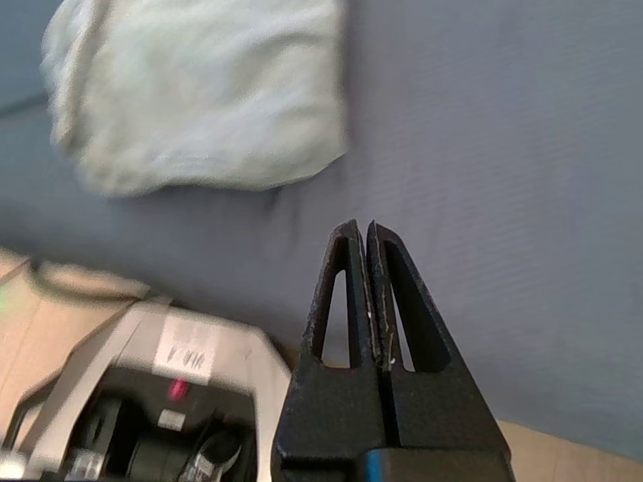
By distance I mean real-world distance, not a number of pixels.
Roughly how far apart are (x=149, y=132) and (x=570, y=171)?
0.400 meters

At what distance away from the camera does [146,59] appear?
41.8cm

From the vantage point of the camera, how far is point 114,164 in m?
0.408

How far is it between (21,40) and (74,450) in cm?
64.2

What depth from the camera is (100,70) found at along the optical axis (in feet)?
1.361

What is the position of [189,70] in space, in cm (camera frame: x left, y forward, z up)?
(12.6, 41.4, 16.3)

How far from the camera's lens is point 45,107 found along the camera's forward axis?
1.477 ft

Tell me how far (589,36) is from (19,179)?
23.51 inches

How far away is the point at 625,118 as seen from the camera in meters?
0.406

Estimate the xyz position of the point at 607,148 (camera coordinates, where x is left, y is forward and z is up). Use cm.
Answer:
(-27.1, 40.3, 8.8)

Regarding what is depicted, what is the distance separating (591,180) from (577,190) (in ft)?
0.055

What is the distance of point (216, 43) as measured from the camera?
41.8 cm

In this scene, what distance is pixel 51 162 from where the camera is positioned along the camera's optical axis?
437mm

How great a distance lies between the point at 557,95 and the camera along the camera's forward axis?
42.0 cm
